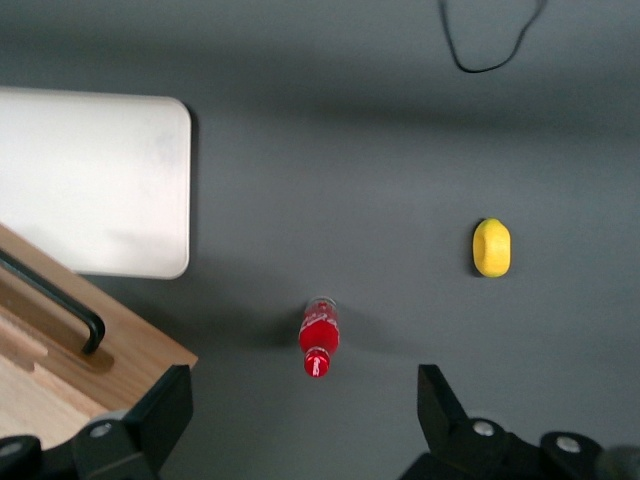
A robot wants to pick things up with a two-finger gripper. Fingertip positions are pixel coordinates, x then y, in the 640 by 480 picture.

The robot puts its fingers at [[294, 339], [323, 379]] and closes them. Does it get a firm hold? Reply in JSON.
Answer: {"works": true}

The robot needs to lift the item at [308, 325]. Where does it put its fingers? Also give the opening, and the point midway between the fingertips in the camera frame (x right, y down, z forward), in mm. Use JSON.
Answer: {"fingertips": [[291, 349], [344, 351]], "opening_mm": 62, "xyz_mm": [-8, 130, 454]}

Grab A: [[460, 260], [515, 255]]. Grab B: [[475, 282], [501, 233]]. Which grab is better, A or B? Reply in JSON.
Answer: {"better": "A", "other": "finger_hits_object"}

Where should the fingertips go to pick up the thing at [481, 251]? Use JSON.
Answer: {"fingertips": [[470, 270], [508, 224]]}

